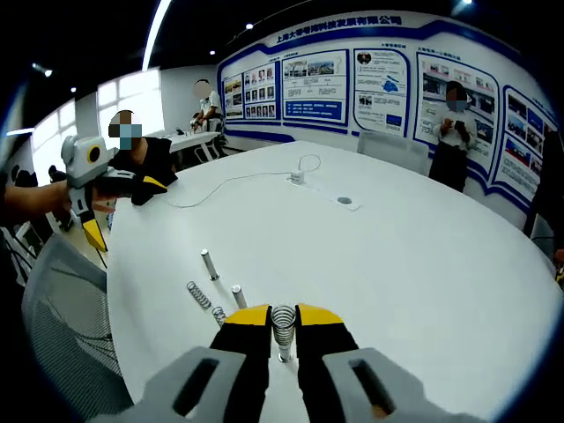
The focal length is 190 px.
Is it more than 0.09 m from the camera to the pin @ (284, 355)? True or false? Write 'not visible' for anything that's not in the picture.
True

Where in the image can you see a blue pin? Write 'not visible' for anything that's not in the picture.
not visible

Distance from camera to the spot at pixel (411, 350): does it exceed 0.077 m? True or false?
True

